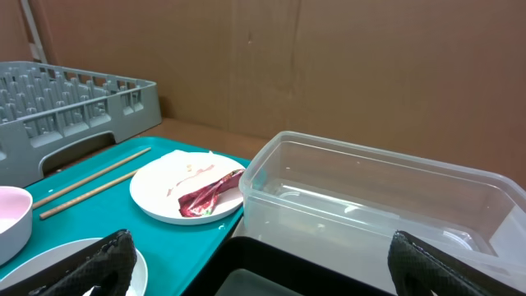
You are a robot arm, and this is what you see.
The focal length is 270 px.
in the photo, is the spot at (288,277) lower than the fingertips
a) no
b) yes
b
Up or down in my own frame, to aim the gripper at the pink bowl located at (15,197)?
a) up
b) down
b
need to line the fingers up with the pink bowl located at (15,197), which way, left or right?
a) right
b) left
b
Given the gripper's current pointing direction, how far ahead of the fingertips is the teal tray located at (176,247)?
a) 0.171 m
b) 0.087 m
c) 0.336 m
a
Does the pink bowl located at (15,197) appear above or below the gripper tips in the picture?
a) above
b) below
a
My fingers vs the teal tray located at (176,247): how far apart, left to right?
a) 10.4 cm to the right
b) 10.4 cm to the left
b
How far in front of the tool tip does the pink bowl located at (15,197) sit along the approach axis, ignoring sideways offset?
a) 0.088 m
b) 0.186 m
b
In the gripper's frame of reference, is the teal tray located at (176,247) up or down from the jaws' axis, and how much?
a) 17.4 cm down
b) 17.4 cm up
a
